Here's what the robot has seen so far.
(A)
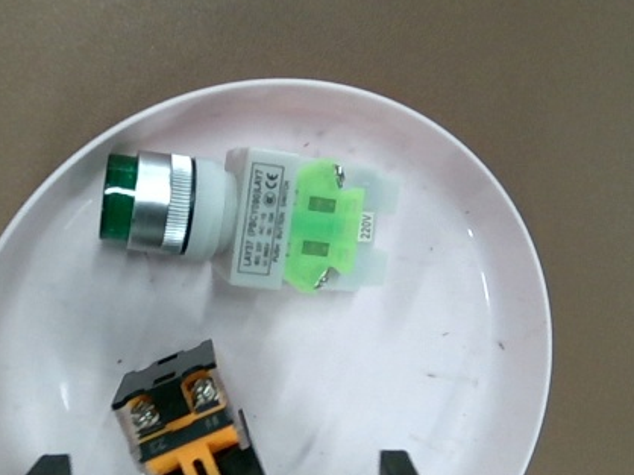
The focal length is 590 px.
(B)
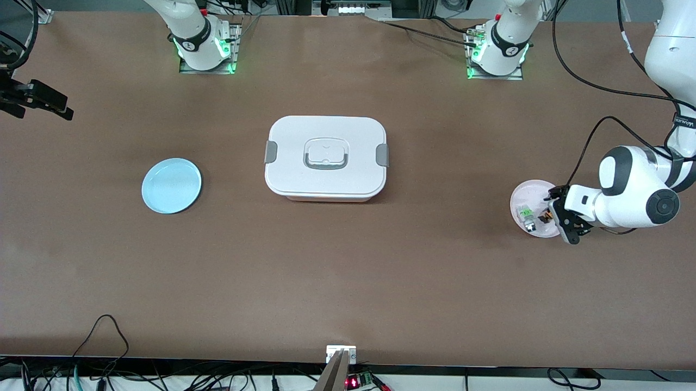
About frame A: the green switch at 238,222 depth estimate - 15.1 cm
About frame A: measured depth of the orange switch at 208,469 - 14.6 cm
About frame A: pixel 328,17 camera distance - 18.4 cm
